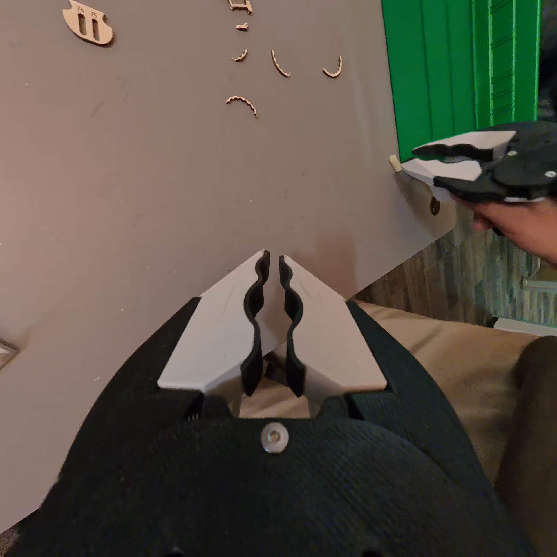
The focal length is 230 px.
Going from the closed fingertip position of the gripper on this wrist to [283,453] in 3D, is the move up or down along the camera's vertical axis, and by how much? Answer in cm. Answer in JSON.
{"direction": "down", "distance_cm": 5.1}

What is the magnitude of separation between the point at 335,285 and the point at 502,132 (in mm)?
239

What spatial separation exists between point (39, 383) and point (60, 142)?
6.95 inches

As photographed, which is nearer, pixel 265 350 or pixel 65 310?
pixel 65 310

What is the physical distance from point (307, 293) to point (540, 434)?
206 mm

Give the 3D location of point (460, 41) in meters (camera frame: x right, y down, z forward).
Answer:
(0.199, -0.259, 0.255)

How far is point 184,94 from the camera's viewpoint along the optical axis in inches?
8.01

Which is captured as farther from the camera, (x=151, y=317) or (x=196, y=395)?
(x=151, y=317)

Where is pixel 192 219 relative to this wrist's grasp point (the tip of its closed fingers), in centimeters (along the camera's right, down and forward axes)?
(-8.0, -4.0, 6.5)

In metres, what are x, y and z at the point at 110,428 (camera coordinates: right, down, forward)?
(-0.040, 0.035, 0.055)

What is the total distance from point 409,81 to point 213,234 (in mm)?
334

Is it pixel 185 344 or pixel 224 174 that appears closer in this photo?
pixel 185 344

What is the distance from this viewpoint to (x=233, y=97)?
0.22 meters

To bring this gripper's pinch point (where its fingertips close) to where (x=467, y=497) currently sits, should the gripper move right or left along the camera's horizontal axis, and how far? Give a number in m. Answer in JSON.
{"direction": "right", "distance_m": 0.036}

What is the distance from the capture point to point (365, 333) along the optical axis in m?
0.08

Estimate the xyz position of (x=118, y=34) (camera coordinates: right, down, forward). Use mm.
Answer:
(-121, -184, 177)

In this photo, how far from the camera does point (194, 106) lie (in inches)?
8.20

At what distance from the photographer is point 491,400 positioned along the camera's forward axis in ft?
0.67

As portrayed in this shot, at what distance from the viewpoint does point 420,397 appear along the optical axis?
0.202ft

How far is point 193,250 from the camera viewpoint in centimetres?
22.1

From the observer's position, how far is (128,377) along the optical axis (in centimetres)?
6.6

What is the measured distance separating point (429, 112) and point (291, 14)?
7.95 inches

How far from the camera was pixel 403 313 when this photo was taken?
347 mm

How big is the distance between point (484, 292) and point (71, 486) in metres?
3.14

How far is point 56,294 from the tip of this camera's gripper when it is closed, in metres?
0.17

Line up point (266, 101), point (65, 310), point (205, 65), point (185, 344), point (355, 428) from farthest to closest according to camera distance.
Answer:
point (266, 101) → point (205, 65) → point (65, 310) → point (185, 344) → point (355, 428)

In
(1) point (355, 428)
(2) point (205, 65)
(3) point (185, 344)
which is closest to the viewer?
(1) point (355, 428)
